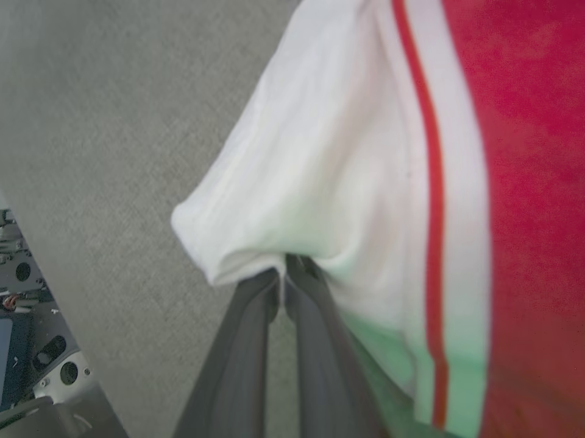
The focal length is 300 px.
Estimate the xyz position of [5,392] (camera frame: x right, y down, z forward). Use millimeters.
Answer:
(-299, 181, 281)

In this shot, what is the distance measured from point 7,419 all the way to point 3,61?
26.8cm

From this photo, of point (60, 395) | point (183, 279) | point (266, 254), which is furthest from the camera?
point (60, 395)

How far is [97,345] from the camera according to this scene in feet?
0.444

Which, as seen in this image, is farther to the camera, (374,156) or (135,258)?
(135,258)

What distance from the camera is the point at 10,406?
11.22 inches

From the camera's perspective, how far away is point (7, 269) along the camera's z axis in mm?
316

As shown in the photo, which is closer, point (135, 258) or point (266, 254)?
point (266, 254)

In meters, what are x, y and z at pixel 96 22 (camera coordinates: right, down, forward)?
(-0.100, -0.101, 0.142)

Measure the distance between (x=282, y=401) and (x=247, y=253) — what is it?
60 millimetres

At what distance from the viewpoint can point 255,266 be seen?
3.58 inches

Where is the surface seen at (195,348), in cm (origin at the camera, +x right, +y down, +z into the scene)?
(-4.0, 5.3, 12.0)

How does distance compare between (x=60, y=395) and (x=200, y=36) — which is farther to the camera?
(x=60, y=395)

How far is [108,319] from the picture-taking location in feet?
0.438

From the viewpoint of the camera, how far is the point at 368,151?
103mm

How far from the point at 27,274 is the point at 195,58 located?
0.350 metres

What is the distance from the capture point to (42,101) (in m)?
0.151

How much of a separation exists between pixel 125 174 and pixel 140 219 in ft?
0.075

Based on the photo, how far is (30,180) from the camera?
0.151 meters

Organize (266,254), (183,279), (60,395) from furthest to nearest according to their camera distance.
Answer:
1. (60,395)
2. (183,279)
3. (266,254)

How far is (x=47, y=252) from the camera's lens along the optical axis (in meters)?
0.147

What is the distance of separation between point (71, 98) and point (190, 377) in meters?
0.148
